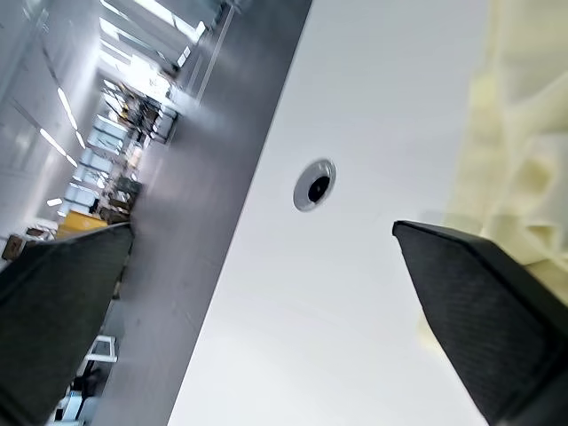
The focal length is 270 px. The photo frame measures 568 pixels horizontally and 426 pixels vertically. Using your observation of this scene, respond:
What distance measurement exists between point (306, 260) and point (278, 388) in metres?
0.12

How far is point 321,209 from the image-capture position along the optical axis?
0.28 metres

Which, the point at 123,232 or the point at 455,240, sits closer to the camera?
the point at 455,240

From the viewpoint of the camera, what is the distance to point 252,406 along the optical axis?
10.32 inches

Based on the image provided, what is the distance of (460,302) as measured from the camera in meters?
0.06

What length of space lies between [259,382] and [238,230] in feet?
0.77

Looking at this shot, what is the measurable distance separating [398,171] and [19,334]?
23.2cm

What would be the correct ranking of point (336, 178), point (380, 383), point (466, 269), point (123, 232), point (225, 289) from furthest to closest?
point (225, 289)
point (336, 178)
point (380, 383)
point (123, 232)
point (466, 269)

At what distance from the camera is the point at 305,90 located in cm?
41.5

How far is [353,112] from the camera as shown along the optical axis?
11.80 inches

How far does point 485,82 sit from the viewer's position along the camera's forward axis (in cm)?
18.5

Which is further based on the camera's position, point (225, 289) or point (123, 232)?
point (225, 289)

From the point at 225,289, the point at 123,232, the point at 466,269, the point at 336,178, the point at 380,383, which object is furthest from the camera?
the point at 225,289

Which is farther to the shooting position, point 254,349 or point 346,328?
point 254,349

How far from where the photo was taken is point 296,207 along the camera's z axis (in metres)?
0.33

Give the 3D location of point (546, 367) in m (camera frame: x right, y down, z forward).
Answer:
(0.043, 0.023, 0.043)

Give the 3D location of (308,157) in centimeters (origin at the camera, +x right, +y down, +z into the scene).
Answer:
(3.2, -8.7, 34.4)

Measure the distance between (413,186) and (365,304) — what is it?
3.77 inches

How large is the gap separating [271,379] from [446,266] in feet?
0.77

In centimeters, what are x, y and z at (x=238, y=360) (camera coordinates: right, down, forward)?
(-5.2, 15.6, 30.9)

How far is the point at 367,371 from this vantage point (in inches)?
7.07

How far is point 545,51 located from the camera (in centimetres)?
15.7

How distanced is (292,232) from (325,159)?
0.09m
